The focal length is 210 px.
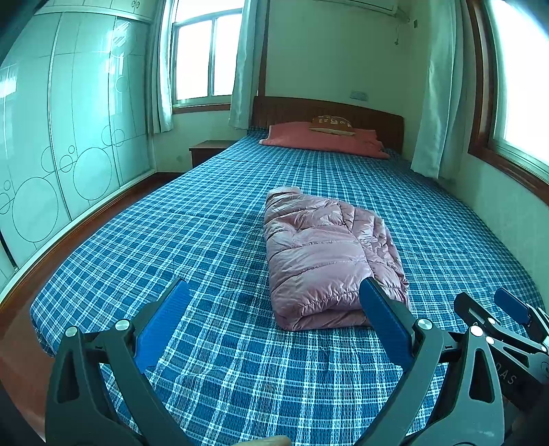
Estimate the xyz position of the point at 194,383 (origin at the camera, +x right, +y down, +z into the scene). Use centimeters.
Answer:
(-10.9, 21.8, 20.8)

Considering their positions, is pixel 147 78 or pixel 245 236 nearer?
pixel 245 236

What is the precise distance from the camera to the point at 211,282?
0.377 metres

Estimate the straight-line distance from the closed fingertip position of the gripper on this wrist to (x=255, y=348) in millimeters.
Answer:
207

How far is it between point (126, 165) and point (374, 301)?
8.482 ft

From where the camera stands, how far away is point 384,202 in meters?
0.751

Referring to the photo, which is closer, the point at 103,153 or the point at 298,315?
the point at 298,315

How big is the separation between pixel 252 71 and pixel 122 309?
2040 mm

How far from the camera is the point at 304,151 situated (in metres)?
1.406

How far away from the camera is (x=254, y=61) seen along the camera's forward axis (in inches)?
61.60

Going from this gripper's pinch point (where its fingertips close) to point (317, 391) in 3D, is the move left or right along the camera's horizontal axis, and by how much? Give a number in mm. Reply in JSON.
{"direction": "right", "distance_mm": 58}

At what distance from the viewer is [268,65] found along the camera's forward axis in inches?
66.31

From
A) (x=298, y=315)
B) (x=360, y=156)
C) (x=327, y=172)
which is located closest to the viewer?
(x=298, y=315)

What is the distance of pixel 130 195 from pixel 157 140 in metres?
0.740

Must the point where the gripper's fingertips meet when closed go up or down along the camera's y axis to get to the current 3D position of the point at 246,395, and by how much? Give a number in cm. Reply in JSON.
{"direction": "down", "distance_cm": 18.9}

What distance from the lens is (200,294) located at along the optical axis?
0.349m

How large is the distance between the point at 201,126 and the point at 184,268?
2.075m

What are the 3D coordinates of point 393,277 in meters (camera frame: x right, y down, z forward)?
(0.195, 0.089, 0.296)

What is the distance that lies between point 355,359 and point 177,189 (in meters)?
0.772

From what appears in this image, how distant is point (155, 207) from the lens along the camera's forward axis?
0.611 metres

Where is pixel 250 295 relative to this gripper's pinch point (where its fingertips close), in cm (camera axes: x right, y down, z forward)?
(-4.2, 9.6, 22.9)

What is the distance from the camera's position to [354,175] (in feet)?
3.366

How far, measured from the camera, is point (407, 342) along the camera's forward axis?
2.38 inches

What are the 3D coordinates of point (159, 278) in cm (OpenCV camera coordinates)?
(-23.2, 11.2, 36.7)

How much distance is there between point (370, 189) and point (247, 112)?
143.6 cm

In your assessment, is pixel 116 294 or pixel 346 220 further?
pixel 346 220

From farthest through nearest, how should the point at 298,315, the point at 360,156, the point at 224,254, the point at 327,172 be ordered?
1. the point at 360,156
2. the point at 327,172
3. the point at 224,254
4. the point at 298,315
